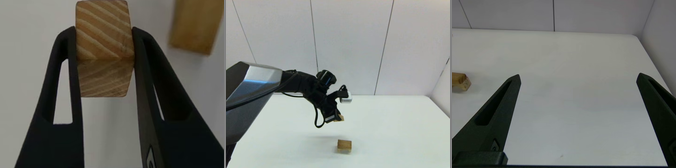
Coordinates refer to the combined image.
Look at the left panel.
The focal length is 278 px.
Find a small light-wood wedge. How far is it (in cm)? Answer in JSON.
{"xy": [102, 45], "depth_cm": 11.7}
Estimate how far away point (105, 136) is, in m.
0.266
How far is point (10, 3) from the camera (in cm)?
25.9
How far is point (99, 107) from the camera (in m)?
0.263
